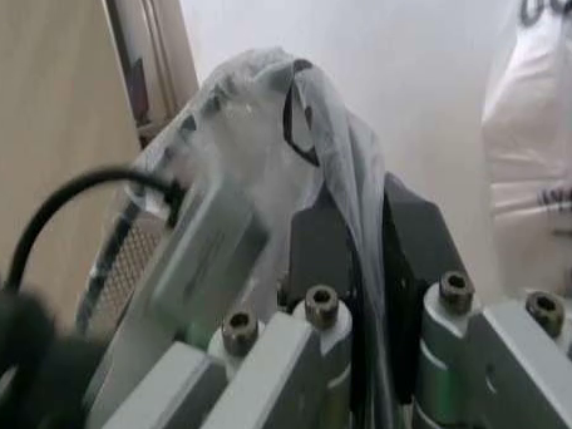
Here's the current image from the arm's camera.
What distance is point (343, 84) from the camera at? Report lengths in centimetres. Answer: Roughly 59.6 centimetres.
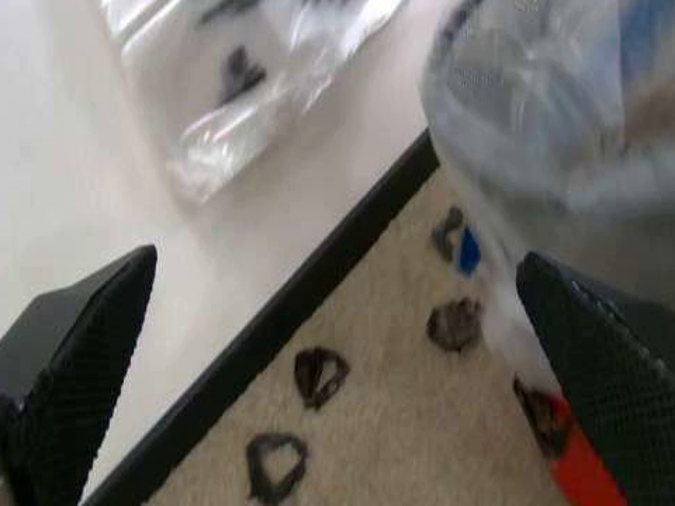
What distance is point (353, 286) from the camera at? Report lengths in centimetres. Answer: Roughly 56.5 centimetres.
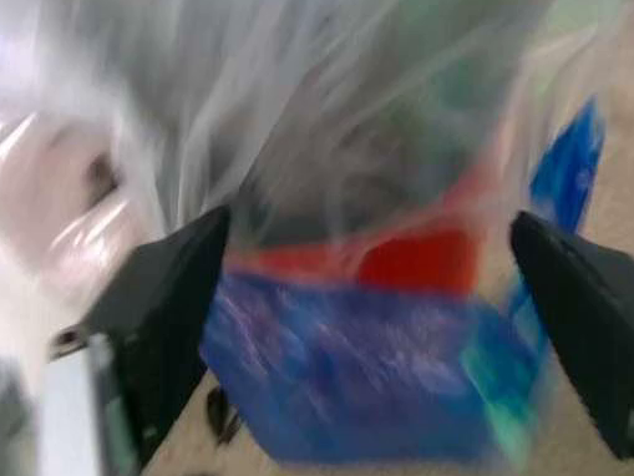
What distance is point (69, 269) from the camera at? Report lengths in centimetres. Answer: Roughly 35.3 centimetres.
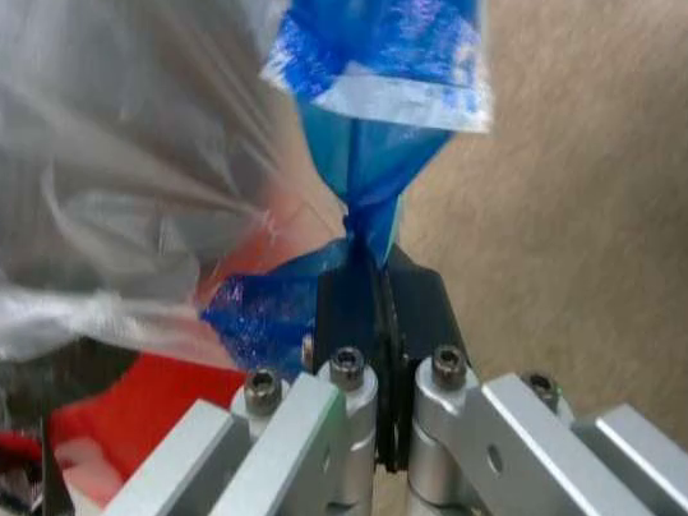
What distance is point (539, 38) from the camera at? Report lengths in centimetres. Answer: Roughly 52.3 centimetres.
